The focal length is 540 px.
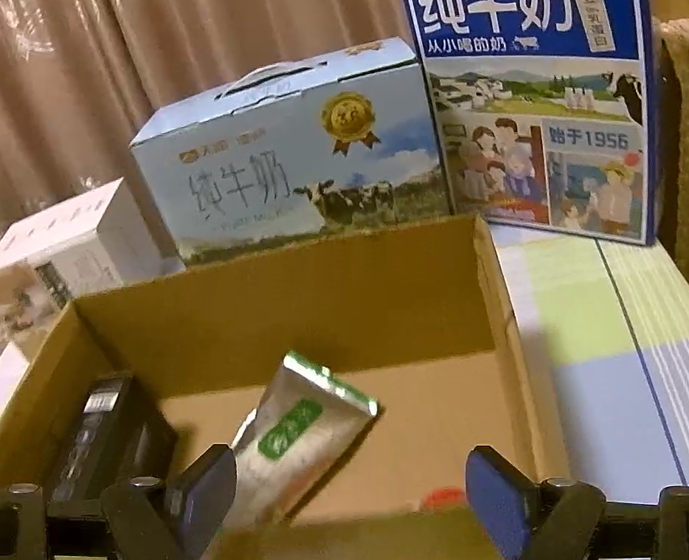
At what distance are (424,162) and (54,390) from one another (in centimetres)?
37.6

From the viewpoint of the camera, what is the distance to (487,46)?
1.509ft

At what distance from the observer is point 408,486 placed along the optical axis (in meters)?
0.356

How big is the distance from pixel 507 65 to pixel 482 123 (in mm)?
70

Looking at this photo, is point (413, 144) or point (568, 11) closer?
point (568, 11)

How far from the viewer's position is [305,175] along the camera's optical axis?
0.507m

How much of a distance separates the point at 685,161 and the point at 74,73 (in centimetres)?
145.5

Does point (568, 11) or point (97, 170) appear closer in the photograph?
point (568, 11)

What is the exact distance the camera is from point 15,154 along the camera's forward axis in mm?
1441

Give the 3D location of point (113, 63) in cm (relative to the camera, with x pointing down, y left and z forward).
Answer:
(-58.3, 60.8, 129.4)

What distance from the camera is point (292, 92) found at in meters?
0.466

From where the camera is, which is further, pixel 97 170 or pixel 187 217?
pixel 97 170

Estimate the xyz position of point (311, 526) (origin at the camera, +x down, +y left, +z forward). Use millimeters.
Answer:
(98, 13, 206)

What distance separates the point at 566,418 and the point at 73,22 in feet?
4.906

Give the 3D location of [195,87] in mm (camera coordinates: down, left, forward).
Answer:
(-519, 395, 1380)

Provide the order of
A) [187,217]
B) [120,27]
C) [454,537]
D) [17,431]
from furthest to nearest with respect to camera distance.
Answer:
[120,27]
[187,217]
[17,431]
[454,537]

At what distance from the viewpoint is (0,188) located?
1513 mm

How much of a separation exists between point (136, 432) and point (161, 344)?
0.264 ft

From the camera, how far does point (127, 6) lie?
121.1 cm

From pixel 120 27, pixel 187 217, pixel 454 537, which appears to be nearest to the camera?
pixel 454 537

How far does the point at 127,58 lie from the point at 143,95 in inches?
4.51

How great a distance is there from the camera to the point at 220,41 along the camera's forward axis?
1288 mm

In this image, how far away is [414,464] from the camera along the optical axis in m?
0.369
